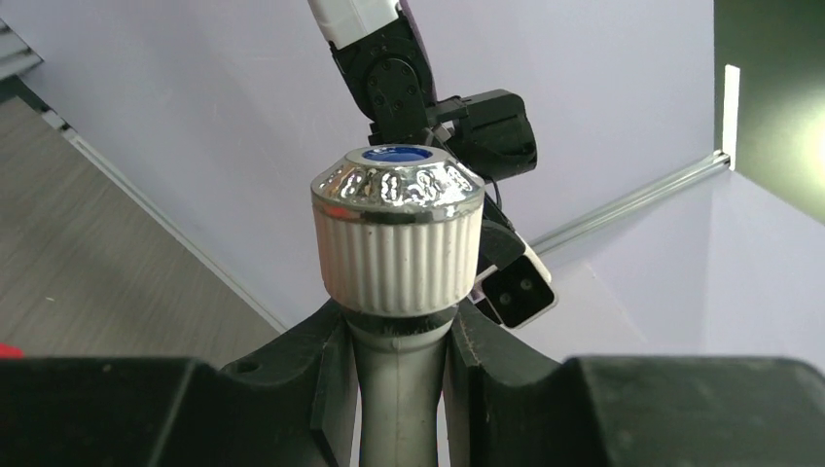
Edge to edge, the round ribbed knob spans 3.7 cm.
